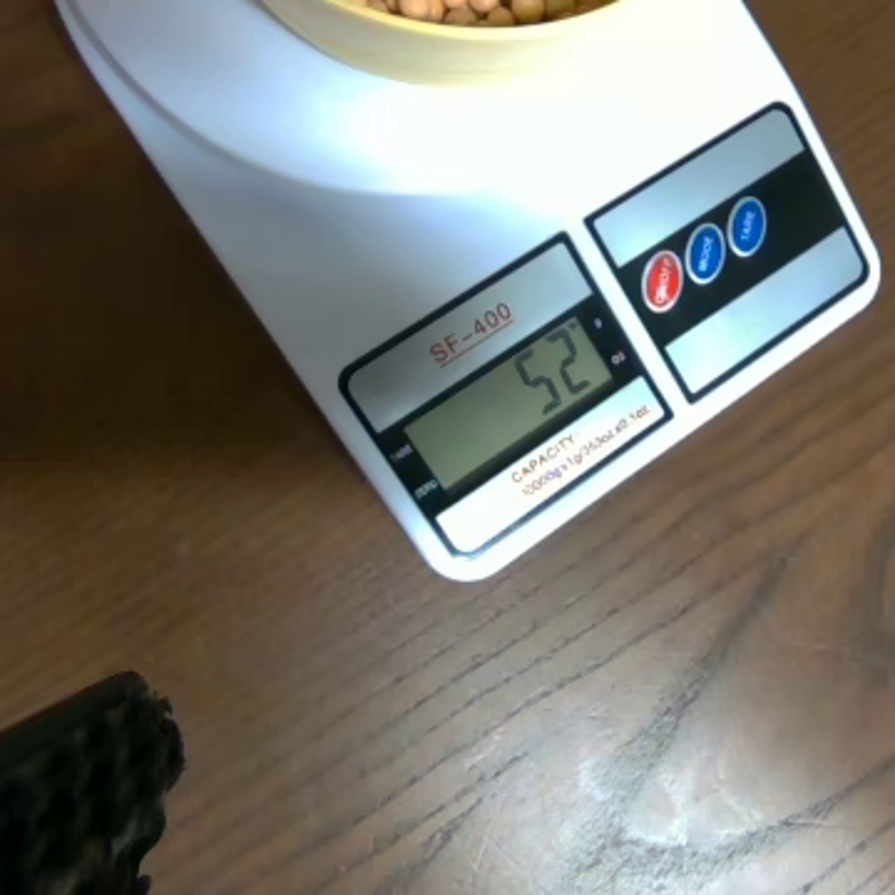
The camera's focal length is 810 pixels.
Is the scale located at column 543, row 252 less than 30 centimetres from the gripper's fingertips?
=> Yes.
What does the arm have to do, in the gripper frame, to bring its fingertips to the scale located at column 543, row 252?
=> Left: 0.3 centimetres, up: 2.8 centimetres, forward: 12.7 centimetres.
